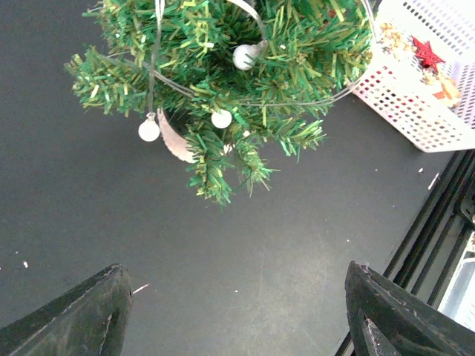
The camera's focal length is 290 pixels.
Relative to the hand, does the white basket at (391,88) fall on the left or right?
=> Right
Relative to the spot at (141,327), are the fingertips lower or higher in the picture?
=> Higher
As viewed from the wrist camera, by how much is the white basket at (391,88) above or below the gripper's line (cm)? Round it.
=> Up by 1 centimeter
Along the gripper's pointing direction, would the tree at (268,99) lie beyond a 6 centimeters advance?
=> Yes
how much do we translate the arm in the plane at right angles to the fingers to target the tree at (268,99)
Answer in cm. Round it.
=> Right by 2 centimeters / up by 4 centimeters
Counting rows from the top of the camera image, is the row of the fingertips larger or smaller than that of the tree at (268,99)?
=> Larger
